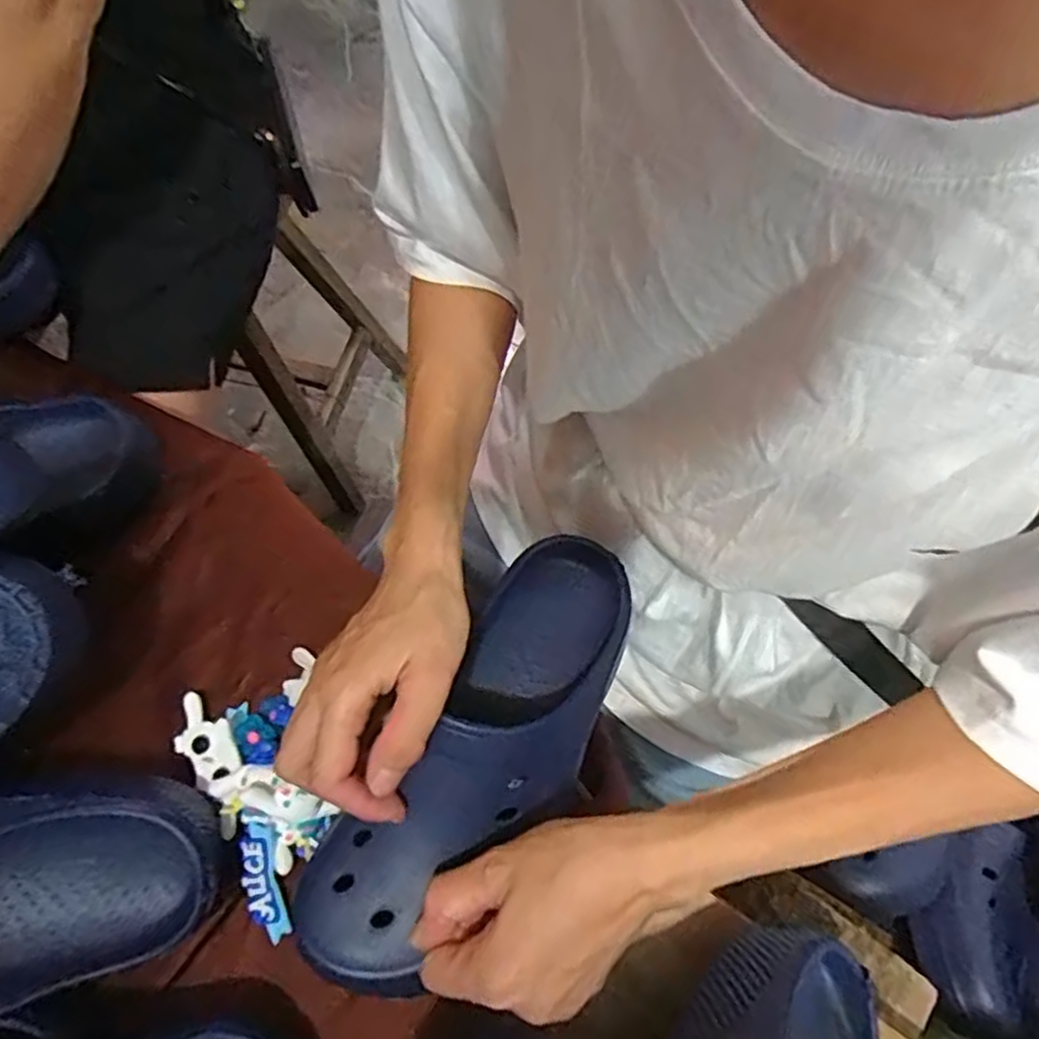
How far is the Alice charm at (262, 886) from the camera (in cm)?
39.6
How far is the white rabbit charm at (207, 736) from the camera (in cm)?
42.1
